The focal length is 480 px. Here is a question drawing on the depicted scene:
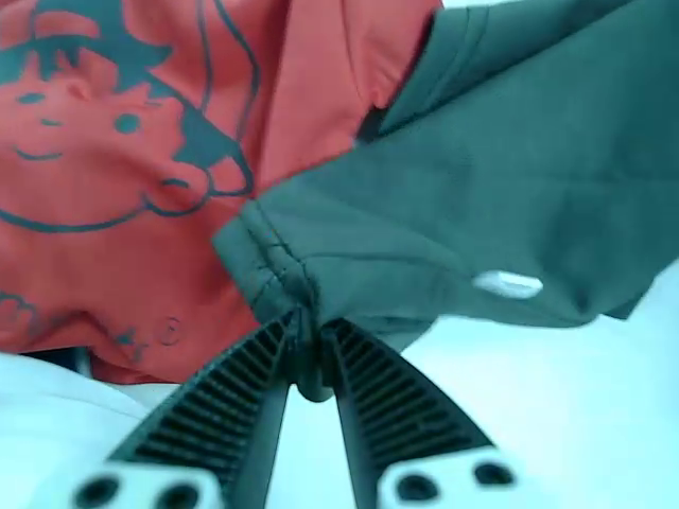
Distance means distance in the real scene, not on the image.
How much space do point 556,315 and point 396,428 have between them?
0.380ft

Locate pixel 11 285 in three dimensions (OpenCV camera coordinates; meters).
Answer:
(-0.114, 0.011, 0.166)

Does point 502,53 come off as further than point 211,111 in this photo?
No

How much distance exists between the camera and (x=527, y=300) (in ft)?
0.58

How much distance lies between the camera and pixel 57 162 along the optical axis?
168 millimetres

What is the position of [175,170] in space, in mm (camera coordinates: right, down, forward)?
(-62, -32, 182)

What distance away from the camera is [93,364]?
224 millimetres

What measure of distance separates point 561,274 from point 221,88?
15.1 cm

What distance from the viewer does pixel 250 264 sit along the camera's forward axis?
149mm

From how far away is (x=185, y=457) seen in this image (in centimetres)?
8.1

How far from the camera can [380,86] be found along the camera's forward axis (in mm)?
174

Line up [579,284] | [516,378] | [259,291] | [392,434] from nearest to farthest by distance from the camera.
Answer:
[392,434] → [259,291] → [579,284] → [516,378]

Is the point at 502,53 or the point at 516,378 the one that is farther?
the point at 516,378

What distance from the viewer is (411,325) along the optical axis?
175 millimetres

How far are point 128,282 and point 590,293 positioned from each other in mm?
168

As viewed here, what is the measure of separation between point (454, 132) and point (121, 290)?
0.433ft

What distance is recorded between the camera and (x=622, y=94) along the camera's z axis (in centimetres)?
16.4

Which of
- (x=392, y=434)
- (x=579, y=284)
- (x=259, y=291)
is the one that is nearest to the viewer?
(x=392, y=434)

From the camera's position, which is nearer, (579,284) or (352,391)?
(352,391)

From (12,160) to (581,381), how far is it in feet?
0.76

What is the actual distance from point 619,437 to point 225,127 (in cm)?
20.7

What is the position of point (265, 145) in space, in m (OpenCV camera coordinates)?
(-0.027, -0.039, 0.170)

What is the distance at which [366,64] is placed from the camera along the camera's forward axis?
0.17 m
